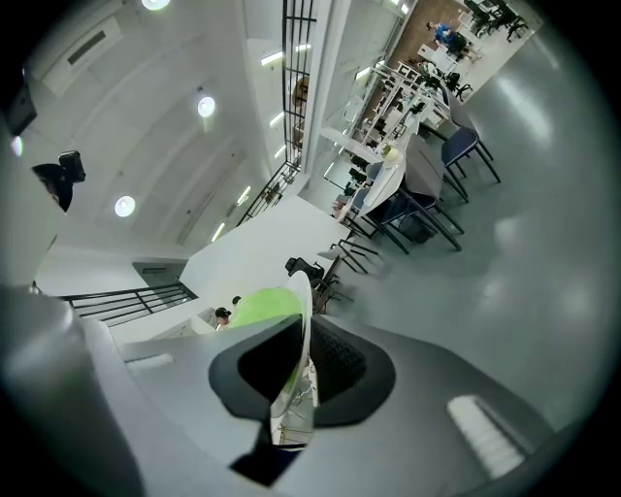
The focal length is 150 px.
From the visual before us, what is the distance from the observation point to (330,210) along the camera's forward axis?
646.6 centimetres

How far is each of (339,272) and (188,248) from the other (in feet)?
22.02

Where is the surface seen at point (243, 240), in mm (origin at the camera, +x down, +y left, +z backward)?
(-148, 1765, -3865)

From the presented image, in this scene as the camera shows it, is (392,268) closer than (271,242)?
Yes

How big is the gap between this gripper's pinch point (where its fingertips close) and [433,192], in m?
1.13

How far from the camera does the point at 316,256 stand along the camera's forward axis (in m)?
3.83

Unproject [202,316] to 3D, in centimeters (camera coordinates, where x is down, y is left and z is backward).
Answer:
(185.3, 272.2, -313.3)

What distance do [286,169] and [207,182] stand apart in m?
3.40

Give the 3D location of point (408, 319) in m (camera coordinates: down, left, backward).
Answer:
(0.633, -0.867, -1.033)

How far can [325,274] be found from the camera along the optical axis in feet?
11.76

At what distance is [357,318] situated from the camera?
1.75 metres

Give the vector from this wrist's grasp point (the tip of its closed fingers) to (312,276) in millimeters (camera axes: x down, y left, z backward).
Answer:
(676, -141, -3357)

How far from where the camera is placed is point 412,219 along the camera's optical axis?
124.3 centimetres

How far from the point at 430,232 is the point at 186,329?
466.7cm

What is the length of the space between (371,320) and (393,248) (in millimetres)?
1022

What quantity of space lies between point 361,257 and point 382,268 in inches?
33.73

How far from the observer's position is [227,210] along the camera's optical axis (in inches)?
276.46

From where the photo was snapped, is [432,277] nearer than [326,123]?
Yes

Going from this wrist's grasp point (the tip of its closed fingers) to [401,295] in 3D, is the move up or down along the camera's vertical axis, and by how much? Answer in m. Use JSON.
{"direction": "down", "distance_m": 0.446}

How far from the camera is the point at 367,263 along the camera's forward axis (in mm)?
2415

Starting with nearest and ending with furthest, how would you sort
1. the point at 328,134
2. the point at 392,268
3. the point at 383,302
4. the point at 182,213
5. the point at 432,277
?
the point at 432,277 < the point at 383,302 < the point at 392,268 < the point at 328,134 < the point at 182,213

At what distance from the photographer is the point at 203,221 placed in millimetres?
6065

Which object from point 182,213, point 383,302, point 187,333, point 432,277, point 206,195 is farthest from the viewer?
point 206,195

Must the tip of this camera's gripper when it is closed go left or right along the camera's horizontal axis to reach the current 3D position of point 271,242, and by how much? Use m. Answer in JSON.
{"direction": "left", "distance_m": 0.957}

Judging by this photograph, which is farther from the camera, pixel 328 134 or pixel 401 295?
pixel 328 134

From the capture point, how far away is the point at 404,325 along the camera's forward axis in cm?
104.9

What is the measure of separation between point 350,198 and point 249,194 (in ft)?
20.93
